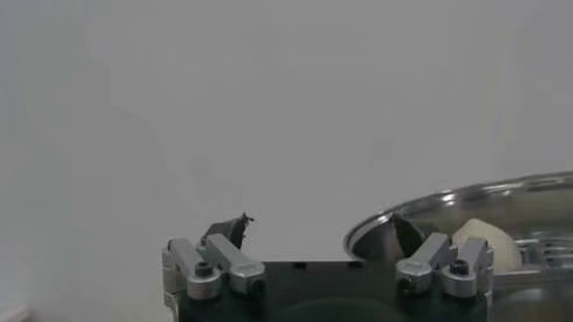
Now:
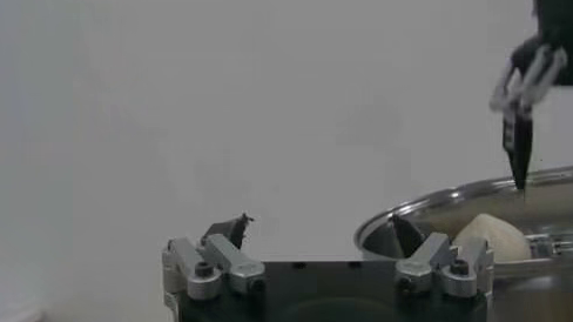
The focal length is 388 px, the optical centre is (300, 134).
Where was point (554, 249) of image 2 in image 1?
[544, 256]
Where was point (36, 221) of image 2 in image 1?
[25, 219]
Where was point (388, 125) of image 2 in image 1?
[381, 126]
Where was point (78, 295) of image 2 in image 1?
[66, 294]
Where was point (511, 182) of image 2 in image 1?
[503, 187]
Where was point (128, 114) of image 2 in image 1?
[119, 112]
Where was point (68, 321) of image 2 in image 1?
[56, 320]
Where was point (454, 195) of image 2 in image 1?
[446, 199]
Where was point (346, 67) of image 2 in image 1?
[341, 68]
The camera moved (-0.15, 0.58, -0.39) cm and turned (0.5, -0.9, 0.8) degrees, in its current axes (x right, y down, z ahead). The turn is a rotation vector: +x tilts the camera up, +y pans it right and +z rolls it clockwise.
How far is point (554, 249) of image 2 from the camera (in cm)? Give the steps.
In image 1: (544, 256)
Lens distortion: small
Without the rotation = (544, 256) rotated by (-0.5, 0.9, -0.8) degrees = (555, 257)
Parallax in y = 257 − 249 = 8 px, too small to triangulate
Depth ≈ 39.4 cm
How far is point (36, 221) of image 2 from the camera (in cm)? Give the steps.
In image 1: (25, 219)
Lens distortion: small
Without the rotation = (25, 219) rotated by (-0.5, 0.9, -0.8) degrees = (35, 225)
Parallax in y = 225 − 221 = 4 px, too small to triangulate
Depth ≈ 63.0 cm
